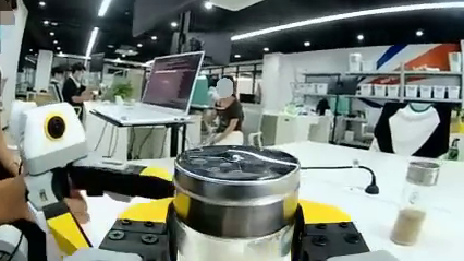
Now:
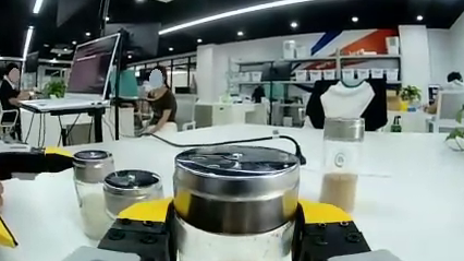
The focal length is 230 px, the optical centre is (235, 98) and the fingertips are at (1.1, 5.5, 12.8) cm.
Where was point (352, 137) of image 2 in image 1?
[428, 182]
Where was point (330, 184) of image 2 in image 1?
[403, 220]
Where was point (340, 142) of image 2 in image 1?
[418, 186]
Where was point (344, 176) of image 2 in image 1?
[415, 213]
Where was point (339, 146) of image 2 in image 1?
[417, 188]
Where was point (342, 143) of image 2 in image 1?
[420, 186]
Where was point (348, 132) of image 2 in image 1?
[426, 178]
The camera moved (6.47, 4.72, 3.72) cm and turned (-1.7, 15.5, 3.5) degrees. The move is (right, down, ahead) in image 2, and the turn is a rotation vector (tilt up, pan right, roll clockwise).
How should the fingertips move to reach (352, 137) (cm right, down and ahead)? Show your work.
In image 1: (428, 182)
Lens distortion: too large to triangulate
Depth by eye ≈ 24.2 cm
Right of the camera ≈ 13.6 cm
Down from the camera ≈ 4.5 cm
From the fingertips = (right, down, depth) - fingertips = (13.6, 4.5, 24.2) - (1.1, 5.5, 12.8) = (12.5, -1.0, 11.4) cm
Would the fingertips close on that exact spot? no
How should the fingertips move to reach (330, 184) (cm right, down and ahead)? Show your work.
In image 1: (403, 220)
Lens distortion: too large to triangulate
Depth by eye ≈ 25.4 cm
Right of the camera ≈ 11.8 cm
Down from the camera ≈ 10.6 cm
From the fingertips = (right, down, depth) - fingertips = (11.8, 10.6, 25.4) - (1.1, 5.5, 12.8) = (10.7, 5.1, 12.6) cm
Would the fingertips close on that exact spot? no
